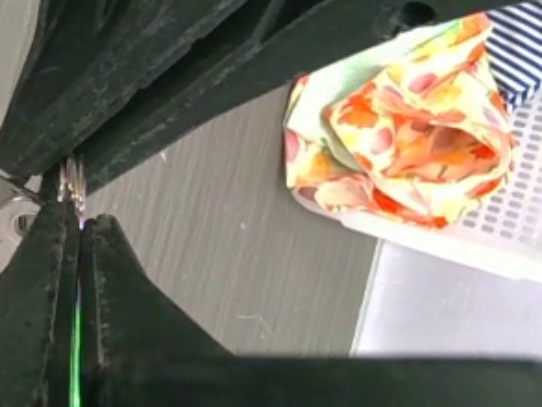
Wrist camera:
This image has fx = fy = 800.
Q: If you measured straight from point (531, 230) to point (369, 206) with a ruler, what would you get? Report lengths in metres.
A: My estimate is 0.141 m.
Q: If you measured straight from point (174, 293) to point (304, 126) with a ruler, what would you get? Report lengths in metres.
A: My estimate is 0.189 m.
Q: If you measured straight from point (17, 119) to point (444, 328) with a ruler, what would you get? Report lengths in metres.
A: My estimate is 0.747 m.
Q: i need the depth for point (444, 328)
Report lengths in metres.
A: The depth is 0.858 m.
Q: Tell me the distance from the viewpoint to point (304, 126). Report lengths in metres.
A: 0.728 m from the camera.
